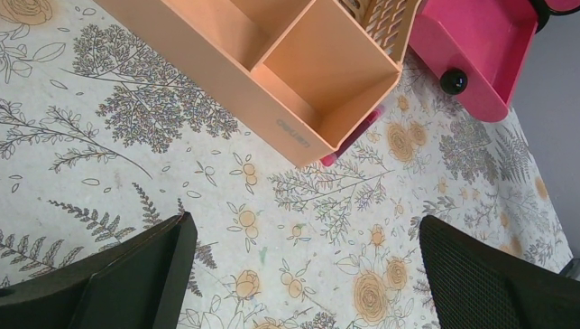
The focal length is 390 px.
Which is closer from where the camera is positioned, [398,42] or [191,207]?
[191,207]

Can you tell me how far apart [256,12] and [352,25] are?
0.072 m

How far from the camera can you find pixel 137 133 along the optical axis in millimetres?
244

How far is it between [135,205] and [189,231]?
101 mm

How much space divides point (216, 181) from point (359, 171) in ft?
0.479

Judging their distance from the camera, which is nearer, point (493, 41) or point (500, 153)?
point (493, 41)

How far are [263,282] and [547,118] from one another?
662mm

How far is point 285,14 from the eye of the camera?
27.9 cm

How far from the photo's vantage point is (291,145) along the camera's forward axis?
0.295 m

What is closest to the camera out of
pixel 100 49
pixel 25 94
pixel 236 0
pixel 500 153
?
pixel 25 94

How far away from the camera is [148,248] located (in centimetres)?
10.9

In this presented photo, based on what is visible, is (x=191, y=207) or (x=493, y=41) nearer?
(x=191, y=207)

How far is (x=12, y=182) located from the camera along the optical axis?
0.198 meters

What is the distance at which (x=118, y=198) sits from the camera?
0.739 ft

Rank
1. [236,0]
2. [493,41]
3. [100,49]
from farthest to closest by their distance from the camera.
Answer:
[493,41] > [236,0] > [100,49]

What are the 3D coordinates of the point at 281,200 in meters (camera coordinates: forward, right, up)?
(0.294, -0.006, -0.027)

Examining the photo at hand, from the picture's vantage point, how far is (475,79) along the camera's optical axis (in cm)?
42.9

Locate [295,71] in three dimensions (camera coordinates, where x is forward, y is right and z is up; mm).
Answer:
(319, 5, 76)

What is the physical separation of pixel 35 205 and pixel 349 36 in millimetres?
217

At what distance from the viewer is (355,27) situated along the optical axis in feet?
0.879

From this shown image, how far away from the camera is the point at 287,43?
30.0 cm

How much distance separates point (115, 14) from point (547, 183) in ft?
2.276

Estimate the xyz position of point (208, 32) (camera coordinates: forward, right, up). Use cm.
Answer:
(27.0, -5.5, 9.1)
